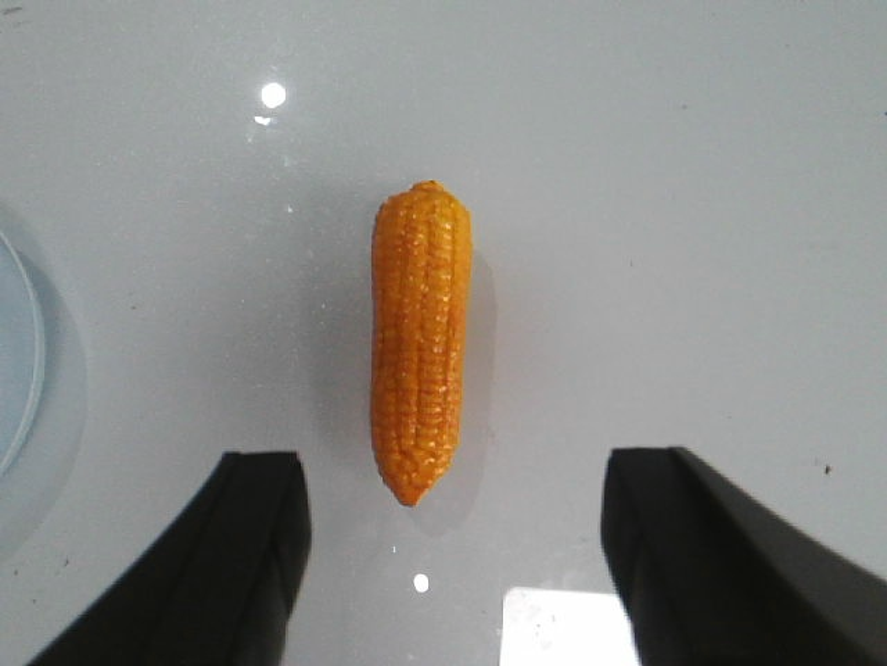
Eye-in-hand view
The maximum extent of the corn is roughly 5.4 inches.
